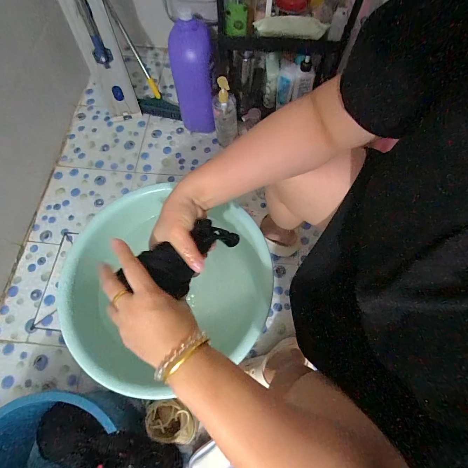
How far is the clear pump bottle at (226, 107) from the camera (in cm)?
86.2
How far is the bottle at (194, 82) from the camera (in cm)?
85.4
